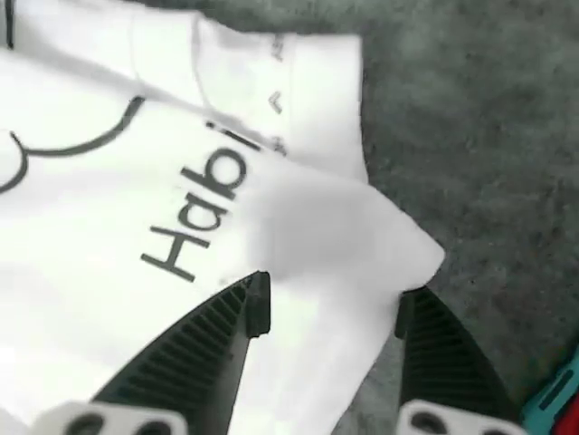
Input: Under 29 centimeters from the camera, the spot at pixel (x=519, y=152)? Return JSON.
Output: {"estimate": true}
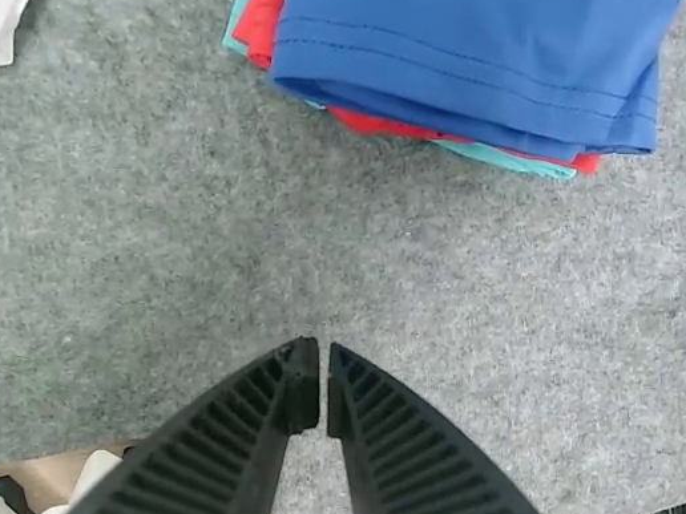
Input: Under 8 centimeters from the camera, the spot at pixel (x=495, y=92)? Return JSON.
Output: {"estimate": false}
